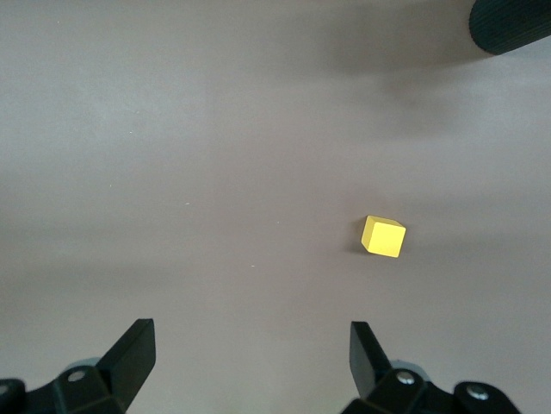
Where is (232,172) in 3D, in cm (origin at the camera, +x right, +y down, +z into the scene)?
(-7.3, -5.9, 54.6)

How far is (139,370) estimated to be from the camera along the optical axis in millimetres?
135

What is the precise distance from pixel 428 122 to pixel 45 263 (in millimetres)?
695

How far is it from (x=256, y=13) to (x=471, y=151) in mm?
399

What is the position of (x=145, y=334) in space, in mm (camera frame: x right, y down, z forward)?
(-56, 53, 139)

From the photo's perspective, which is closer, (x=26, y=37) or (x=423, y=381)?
(x=423, y=381)

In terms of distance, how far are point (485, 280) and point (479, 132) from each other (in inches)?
10.07

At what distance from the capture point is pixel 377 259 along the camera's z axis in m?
0.57

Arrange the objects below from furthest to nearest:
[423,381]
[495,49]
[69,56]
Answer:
[69,56]
[495,49]
[423,381]

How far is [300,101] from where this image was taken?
20.51 inches

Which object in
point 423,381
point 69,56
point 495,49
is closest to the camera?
point 423,381

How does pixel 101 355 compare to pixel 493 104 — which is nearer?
pixel 493 104

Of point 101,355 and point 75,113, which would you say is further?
point 101,355

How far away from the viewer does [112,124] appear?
0.53 m

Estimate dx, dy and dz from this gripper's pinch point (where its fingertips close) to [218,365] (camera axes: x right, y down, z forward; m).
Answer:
(-0.101, 0.235, 0.460)

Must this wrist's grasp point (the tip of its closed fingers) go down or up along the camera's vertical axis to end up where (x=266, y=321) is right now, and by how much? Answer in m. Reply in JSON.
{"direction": "down", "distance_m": 0.144}

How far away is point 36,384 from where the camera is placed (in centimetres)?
64.0

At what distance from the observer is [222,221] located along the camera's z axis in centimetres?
56.4

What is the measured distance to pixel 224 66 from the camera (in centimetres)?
51.2

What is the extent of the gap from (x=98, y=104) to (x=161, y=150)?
0.12 meters

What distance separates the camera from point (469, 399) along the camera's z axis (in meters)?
0.09

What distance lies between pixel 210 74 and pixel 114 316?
18.11 inches

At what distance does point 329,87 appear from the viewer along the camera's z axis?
51.6 cm

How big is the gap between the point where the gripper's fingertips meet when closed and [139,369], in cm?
5.5

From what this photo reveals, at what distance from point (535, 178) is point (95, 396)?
656 millimetres

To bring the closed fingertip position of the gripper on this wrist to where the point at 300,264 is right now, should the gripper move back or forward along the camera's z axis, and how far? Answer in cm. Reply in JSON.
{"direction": "forward", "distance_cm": 41.4}

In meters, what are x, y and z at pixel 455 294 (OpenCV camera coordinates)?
(0.313, 0.152, 0.584)
